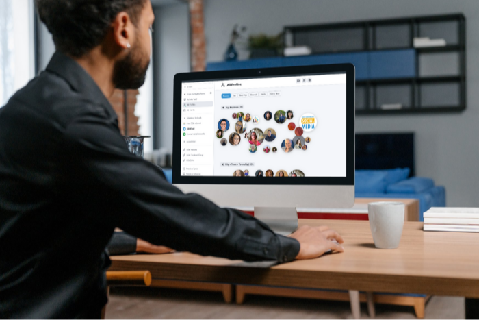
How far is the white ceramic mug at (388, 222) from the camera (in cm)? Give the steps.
Endpoints: (386, 201), (386, 248)
Physical size: about 9.6 cm
Size in the image = 248 - 201 = 47 px
Focal length: about 490 px
Distance from the camera = focal length * physical size / size in the image = 490 * 9.6 / 47 = 100.1 cm
